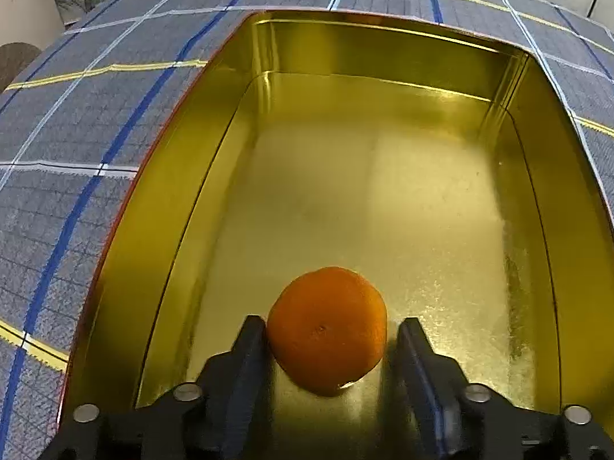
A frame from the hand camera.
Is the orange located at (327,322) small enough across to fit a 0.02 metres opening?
No.

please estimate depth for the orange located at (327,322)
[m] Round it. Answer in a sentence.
The orange located at (327,322) is at a depth of 0.10 metres.

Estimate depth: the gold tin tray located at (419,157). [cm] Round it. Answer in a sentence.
The gold tin tray located at (419,157) is at a depth of 18 centimetres.

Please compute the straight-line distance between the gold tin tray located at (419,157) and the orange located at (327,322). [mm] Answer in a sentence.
Taking depth into account, the gold tin tray located at (419,157) and the orange located at (327,322) are 117 millimetres apart.

